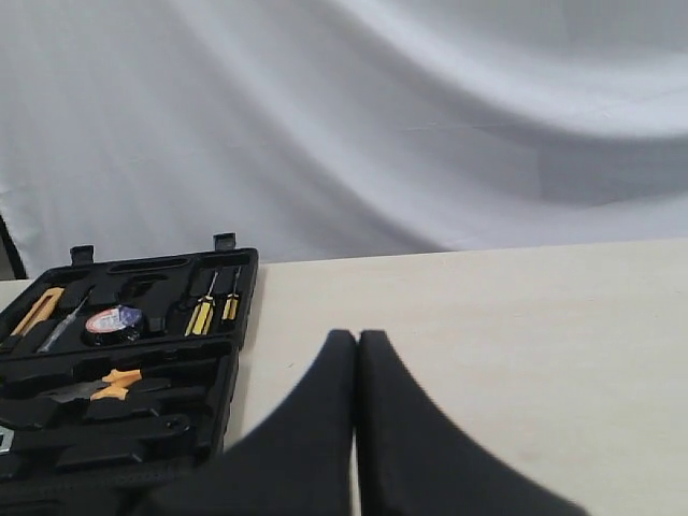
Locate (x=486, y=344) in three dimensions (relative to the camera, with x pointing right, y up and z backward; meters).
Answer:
(0.133, -0.100, -0.493)

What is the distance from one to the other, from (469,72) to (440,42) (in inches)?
3.00

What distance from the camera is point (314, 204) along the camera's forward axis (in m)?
1.127

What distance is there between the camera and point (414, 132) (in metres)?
1.038

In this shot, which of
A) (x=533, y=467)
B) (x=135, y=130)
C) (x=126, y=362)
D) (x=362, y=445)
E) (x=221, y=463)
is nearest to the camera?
(x=221, y=463)

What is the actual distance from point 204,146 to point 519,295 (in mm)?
753

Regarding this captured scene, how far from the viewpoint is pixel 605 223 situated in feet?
3.495

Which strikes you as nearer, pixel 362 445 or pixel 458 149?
pixel 362 445

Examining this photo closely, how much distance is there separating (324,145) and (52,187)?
0.610 metres

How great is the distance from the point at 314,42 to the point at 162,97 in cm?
32.6

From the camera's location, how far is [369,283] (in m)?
0.628

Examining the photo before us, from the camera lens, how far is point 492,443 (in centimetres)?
38.1

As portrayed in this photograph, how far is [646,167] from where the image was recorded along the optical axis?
1.014 metres

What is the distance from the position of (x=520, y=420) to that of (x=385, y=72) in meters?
0.744

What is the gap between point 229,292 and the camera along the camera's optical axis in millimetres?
603

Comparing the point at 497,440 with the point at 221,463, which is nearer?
the point at 221,463

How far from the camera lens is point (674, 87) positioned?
3.132 ft

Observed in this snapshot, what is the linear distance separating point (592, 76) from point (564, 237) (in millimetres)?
315

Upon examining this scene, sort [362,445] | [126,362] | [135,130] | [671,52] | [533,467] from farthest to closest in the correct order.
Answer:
[135,130] → [671,52] → [126,362] → [533,467] → [362,445]

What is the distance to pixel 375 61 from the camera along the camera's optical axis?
3.240 feet

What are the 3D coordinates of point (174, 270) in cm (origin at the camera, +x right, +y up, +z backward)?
(-20.9, -4.2, -65.9)

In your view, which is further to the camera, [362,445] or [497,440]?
[497,440]

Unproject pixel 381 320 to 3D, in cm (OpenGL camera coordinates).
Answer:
(3.9, -8.7, -54.7)
